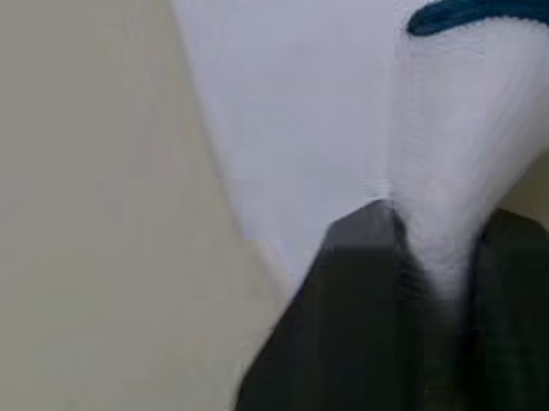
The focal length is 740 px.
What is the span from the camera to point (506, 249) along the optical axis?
74 millimetres

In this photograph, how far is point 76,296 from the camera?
4.69 inches

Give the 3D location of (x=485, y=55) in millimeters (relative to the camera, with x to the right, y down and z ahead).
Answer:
(25, -18, 85)

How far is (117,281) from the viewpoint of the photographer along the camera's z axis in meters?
0.117

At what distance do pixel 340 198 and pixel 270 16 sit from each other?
38 mm

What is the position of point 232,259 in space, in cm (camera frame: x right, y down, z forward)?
(-0.6, 0.8, 11.0)

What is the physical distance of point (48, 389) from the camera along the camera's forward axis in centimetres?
11.5

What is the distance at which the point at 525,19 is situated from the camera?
84 mm

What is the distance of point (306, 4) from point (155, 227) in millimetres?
44

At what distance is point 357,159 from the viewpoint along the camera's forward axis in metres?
0.106

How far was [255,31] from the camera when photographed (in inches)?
4.89

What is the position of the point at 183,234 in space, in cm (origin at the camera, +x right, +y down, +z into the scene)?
(-1.3, 0.4, 11.5)

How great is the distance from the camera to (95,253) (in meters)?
0.121

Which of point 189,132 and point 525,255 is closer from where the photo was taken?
point 525,255

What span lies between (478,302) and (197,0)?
0.082m

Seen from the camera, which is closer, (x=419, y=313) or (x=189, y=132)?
(x=419, y=313)

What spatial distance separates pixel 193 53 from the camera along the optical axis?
0.128 meters

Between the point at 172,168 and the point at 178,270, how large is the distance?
0.017 meters

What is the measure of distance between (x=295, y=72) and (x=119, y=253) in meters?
0.039

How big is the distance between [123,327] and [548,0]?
7.6 centimetres
